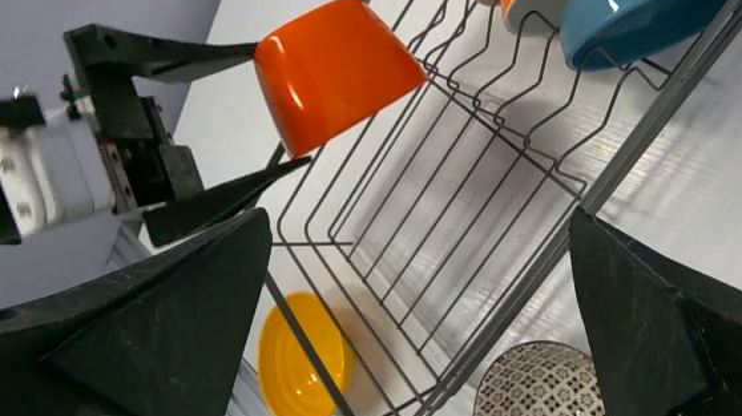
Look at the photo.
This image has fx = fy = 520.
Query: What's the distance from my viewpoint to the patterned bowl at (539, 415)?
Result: 38.4 centimetres
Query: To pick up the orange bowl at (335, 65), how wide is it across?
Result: 9.4 centimetres
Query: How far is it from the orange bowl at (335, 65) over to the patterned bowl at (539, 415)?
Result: 29.0 centimetres
